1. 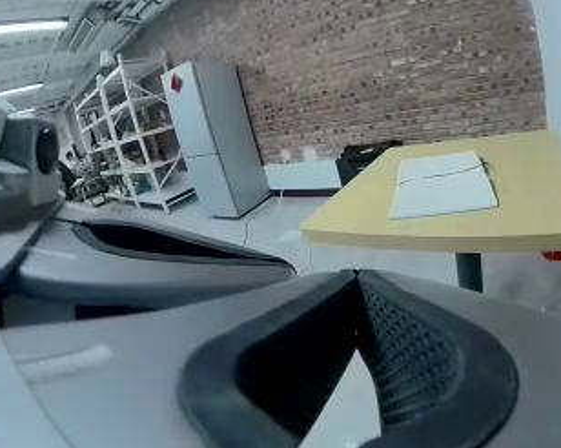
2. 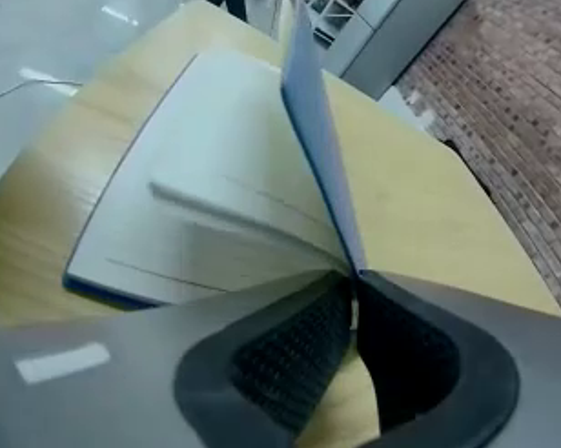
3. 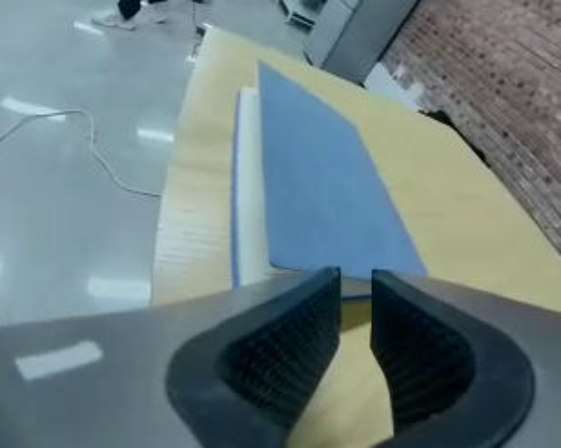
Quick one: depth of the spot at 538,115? About 466 cm
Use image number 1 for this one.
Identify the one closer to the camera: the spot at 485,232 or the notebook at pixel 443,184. The spot at 485,232
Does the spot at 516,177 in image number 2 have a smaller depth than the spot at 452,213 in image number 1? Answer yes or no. No
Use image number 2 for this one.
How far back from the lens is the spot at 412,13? About 736 cm
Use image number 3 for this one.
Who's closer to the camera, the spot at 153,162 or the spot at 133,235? The spot at 133,235
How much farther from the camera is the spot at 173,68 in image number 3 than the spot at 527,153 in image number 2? 193 cm
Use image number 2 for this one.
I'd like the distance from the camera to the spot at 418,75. About 897 cm
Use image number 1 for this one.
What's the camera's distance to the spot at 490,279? About 491 cm
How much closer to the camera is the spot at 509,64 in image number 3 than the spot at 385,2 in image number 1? 126 cm
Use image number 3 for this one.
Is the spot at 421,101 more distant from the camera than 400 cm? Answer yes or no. Yes
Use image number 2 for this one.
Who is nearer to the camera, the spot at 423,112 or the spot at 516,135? The spot at 516,135
